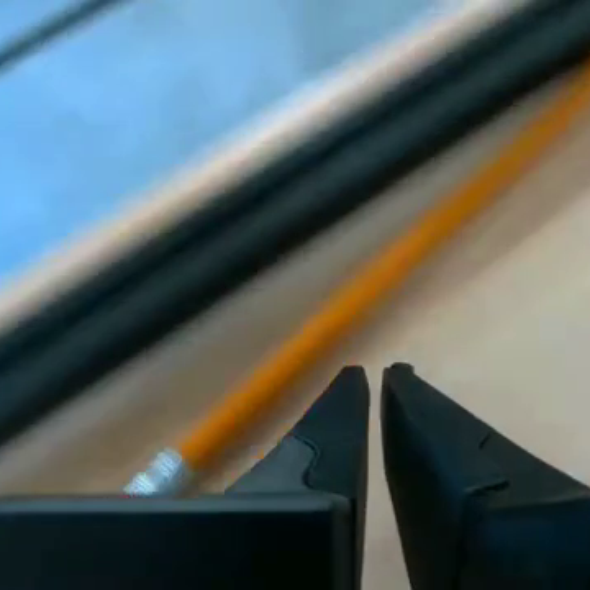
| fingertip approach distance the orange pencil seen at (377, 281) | 0.03 m. |
